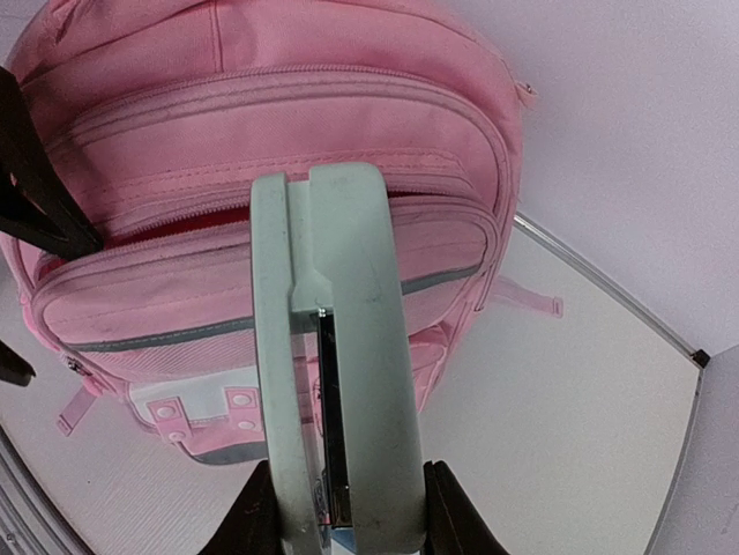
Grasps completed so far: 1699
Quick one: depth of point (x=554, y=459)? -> about 42.0 centimeters
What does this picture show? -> A gripper holds a pale mint-white stapler in front of a pink backpack with a partly open front pocket, set against pale surfaces.
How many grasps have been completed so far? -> 1699 grasps.
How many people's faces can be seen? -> None.
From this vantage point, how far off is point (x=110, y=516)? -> about 33.1 centimeters
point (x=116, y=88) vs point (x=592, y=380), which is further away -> point (x=592, y=380)
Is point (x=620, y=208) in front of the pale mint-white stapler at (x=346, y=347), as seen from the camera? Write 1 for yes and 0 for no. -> 0
